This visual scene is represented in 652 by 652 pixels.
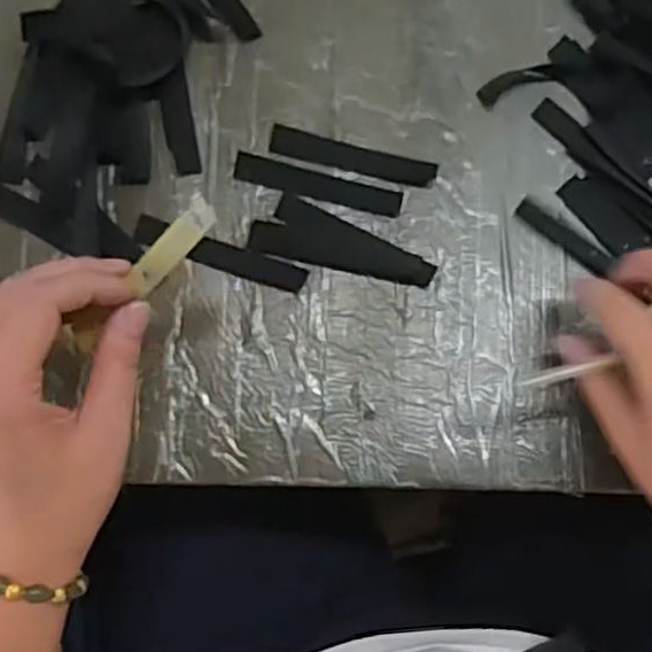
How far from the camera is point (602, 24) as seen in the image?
0.44 m

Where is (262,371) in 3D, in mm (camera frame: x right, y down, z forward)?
(-32, 25, 406)

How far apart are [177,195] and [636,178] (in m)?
0.25

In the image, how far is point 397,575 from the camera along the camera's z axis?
0.54 m

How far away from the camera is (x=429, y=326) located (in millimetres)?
411

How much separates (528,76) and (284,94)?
0.14 metres

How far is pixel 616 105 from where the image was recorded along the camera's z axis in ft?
1.39

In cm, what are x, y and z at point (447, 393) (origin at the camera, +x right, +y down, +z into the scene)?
(6.6, 3.7, 40.4)

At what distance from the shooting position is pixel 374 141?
432 millimetres

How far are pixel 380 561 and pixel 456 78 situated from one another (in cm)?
32.6

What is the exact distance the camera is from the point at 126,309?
1.117 feet

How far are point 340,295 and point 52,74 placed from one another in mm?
189

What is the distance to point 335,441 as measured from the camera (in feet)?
1.31

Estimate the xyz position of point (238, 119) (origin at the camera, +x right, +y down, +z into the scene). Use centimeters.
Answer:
(-4.6, -11.1, 43.3)

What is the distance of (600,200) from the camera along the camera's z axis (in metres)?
0.42

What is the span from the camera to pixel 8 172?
42.1 centimetres
